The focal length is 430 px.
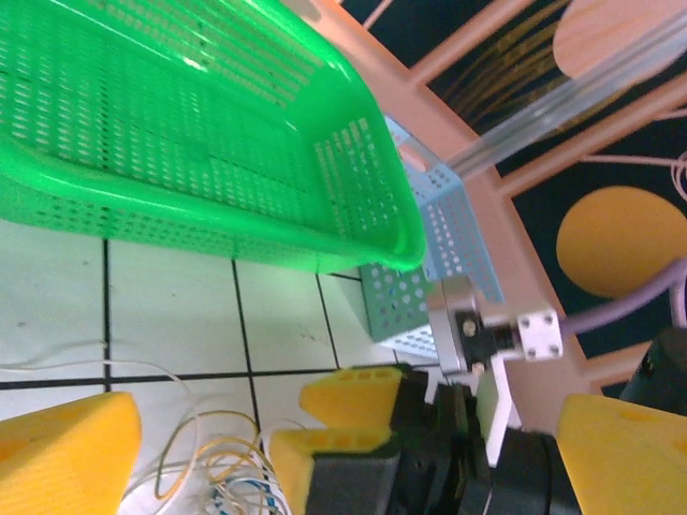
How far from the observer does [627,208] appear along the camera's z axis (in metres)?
0.662

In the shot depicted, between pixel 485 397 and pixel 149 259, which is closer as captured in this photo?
pixel 485 397

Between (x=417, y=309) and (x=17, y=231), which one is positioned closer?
(x=17, y=231)

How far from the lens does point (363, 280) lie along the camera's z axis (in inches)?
18.62

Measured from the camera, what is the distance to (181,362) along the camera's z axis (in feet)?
0.903

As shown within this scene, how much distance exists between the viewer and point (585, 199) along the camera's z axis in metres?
0.703

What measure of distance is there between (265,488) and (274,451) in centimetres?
9.3

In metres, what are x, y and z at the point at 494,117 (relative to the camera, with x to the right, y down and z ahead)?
(0.273, -0.254, 0.753)

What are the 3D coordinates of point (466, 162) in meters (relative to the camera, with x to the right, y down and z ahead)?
(0.244, -0.190, 0.828)

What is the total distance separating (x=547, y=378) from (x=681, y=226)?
29.9 cm

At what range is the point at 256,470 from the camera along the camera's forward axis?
27.9 cm

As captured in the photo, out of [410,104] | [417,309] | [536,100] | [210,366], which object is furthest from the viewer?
[536,100]

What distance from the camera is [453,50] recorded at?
23.50 inches

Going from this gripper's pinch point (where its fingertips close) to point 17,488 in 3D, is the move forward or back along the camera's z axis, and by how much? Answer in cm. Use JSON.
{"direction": "back", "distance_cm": 3.3}

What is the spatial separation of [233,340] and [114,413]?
0.234 meters

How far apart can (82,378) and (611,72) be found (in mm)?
826

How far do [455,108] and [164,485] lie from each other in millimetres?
676

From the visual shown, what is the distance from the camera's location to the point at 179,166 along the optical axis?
34.3 centimetres

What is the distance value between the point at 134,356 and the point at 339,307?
0.212 meters

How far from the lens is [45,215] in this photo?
0.221 metres

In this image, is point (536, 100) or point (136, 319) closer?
point (136, 319)

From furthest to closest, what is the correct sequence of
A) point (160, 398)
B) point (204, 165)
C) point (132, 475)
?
point (204, 165) > point (160, 398) > point (132, 475)

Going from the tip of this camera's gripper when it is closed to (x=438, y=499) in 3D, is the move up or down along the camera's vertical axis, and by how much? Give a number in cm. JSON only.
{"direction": "down", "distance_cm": 6.7}

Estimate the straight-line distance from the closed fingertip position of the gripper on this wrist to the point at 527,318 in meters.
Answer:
0.110

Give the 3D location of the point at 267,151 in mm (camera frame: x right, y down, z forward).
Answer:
(-77, -113, 442)

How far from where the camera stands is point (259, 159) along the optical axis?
16.74 inches

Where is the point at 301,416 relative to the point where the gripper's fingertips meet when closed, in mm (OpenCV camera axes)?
(-33, 88, 235)
